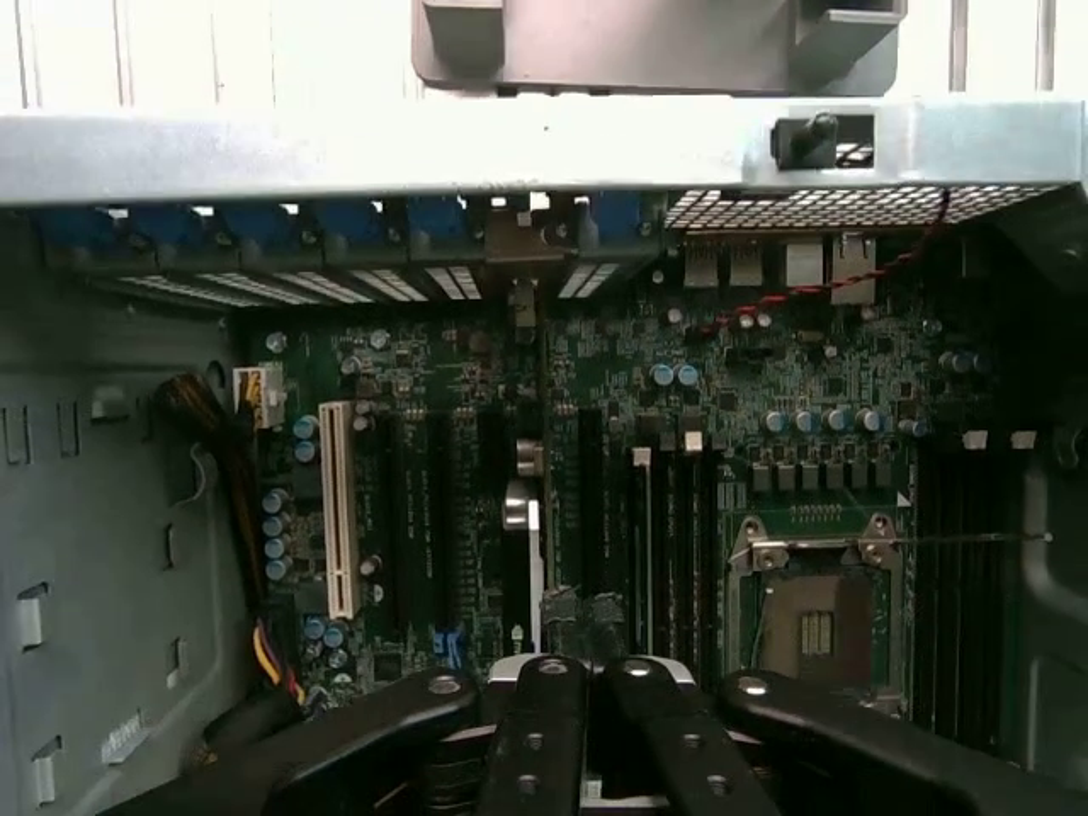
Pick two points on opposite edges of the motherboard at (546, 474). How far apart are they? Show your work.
Actual size ≈ 27.4 cm
Opposite edges: (261, 471), (915, 479)
Apparent size = sqrt((915 - 261)^2 + (479 - 471)^2) = 654 px
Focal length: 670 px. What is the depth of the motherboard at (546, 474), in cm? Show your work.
Depth = focal length * actual size / apparent size = 670 * 27.4 / 654 = 28.1 cm
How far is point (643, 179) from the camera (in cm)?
12.3
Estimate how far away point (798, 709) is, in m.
0.10
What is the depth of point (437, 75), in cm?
28.2
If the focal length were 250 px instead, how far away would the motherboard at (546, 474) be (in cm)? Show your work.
Depth = focal length * actual size / apparent size = 250 * 27.4 / 654 = 10.5 cm
